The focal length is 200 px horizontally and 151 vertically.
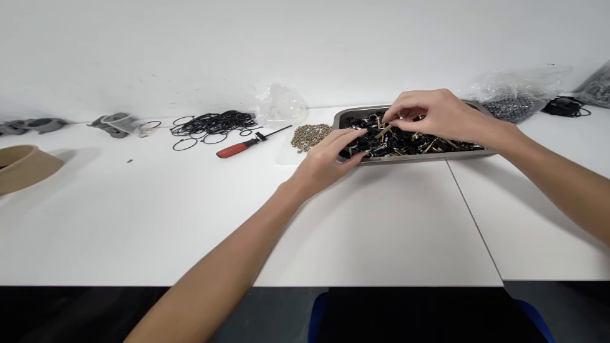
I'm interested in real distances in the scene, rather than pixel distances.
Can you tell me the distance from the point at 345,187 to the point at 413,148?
148 millimetres

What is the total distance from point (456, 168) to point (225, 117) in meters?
0.601

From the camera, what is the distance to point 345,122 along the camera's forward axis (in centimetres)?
43.2

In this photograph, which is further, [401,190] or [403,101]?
[401,190]

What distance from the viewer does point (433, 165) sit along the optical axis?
0.304 metres

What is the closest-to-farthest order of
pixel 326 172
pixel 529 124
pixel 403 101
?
1. pixel 403 101
2. pixel 326 172
3. pixel 529 124

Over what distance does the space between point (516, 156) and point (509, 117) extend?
0.275 m

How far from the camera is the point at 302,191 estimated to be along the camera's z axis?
27.5cm

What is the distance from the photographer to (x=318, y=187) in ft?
0.924

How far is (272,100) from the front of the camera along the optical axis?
0.504 metres

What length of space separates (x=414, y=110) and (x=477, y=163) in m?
0.182

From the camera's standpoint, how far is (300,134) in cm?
47.2

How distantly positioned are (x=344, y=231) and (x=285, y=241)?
83 millimetres

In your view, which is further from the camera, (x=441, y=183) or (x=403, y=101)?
(x=441, y=183)

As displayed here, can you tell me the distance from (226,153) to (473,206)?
47.4 centimetres

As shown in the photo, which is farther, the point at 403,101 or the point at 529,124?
the point at 529,124

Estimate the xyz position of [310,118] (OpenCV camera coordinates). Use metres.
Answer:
(0.013, -0.183, 0.520)

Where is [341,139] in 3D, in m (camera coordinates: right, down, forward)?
(0.047, -0.055, 0.255)

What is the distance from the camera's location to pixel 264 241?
26.9 centimetres

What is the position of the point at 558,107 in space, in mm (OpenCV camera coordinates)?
(542, -179, 286)

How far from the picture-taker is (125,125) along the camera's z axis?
0.709 m

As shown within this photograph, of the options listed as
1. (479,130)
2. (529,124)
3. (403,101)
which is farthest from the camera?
(529,124)

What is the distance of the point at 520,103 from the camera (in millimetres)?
279
